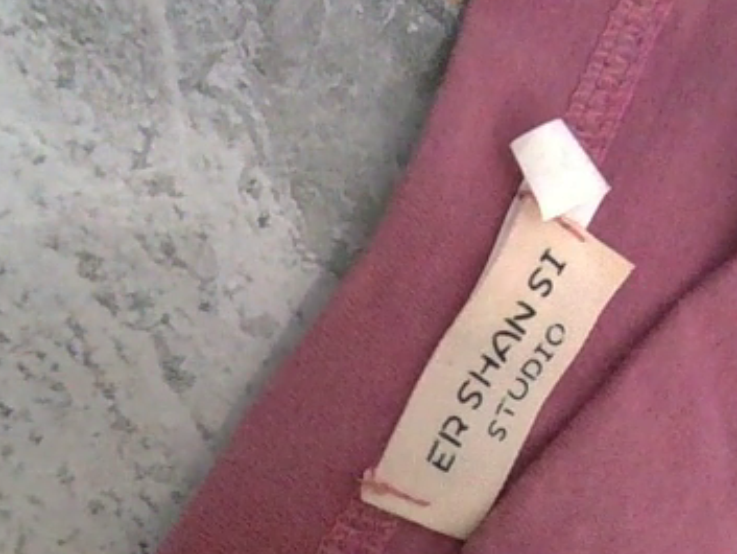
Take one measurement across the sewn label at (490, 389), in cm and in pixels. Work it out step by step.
True span: about 4.8 cm
Opposite edges: (429, 527), (592, 161)
Span in the image = sqrt((592 - 429)^2 + (527 - 161)^2) = 401 px
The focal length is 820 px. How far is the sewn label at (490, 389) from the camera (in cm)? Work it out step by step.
Depth = focal length * true span / span in the image = 820 * 4.8 / 401 = 9.8 cm
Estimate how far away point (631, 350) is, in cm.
10.5
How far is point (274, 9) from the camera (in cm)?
8.9
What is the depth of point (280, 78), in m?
0.090
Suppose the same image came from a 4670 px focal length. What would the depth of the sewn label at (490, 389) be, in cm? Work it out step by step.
Depth = focal length * true span / span in the image = 4670 * 4.8 / 401 = 55.9 cm
